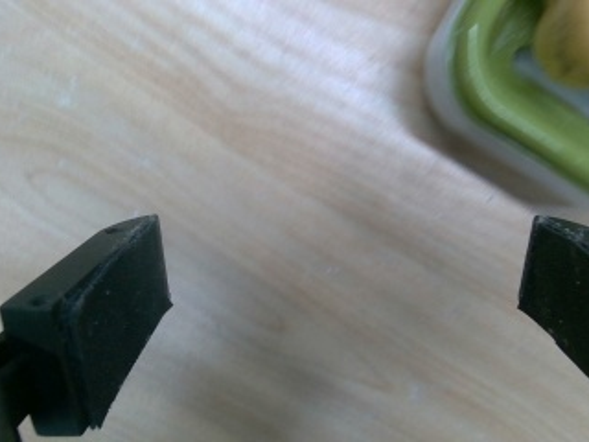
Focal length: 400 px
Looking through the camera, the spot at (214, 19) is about 0.135 metres away.
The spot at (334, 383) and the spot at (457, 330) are 0.053 metres apart.
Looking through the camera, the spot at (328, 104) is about 0.139 metres away.
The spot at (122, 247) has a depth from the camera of 0.078 metres.
